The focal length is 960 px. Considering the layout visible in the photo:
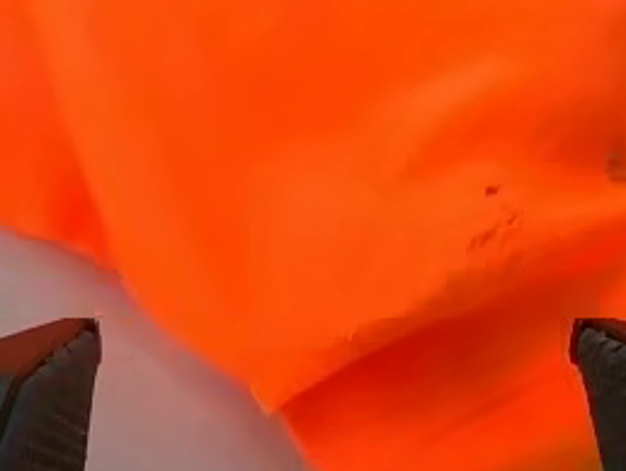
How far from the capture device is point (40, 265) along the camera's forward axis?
15.7 cm

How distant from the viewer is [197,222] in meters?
0.14

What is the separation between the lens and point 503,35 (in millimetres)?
159

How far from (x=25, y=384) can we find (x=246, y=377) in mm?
54

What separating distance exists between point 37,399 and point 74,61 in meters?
0.08

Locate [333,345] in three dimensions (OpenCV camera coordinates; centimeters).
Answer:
(0.2, 1.4, 12.2)

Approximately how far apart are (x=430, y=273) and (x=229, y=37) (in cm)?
5.6

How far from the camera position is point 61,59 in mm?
150

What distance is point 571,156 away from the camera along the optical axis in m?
0.15

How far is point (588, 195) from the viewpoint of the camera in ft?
0.45

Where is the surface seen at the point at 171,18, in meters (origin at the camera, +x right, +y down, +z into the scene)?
(-0.023, -0.035, 0.154)

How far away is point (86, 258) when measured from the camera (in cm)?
16.0

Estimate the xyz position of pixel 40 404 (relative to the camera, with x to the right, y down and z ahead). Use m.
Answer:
(-0.023, 0.014, 0.077)

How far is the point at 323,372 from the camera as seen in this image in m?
0.12

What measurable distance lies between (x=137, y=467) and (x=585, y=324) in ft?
0.22

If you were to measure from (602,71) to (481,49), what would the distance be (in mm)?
20

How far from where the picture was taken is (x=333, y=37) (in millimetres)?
156

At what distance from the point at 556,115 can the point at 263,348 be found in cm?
6.0
